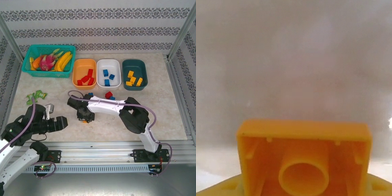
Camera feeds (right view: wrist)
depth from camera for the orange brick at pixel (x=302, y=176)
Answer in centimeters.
I'd say 7.0 centimeters.
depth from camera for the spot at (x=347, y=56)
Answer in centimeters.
I'd say 9.2 centimeters.
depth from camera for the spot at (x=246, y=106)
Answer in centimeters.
I'd say 10.4 centimeters.
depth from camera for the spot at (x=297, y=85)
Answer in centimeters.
I'd say 9.8 centimeters.
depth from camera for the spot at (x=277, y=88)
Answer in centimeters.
I'd say 9.9 centimeters.
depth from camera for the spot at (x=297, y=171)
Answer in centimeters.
I'd say 7.1 centimeters.
